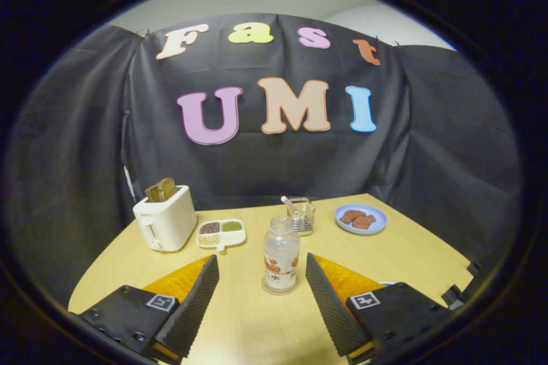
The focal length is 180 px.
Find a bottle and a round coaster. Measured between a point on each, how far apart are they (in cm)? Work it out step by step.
Bottle: pixel (281, 254), depth ≈ 25.8 cm
Round coaster: pixel (266, 288), depth ≈ 32.2 cm
Gap in the image plane ≈ 12.7 cm
Depth gap = 32.2 - 25.8 = 6.4 cm
Total distance = √(gap in the image plane² + depth gap²) = √(12.7² + 6.4²) = 14.2 cm
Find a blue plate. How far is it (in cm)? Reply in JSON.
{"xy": [376, 225], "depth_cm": 50.3}
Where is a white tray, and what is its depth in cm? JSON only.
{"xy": [240, 239], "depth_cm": 50.6}
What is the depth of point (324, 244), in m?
0.465
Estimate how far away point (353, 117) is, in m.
0.761
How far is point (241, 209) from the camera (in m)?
0.728
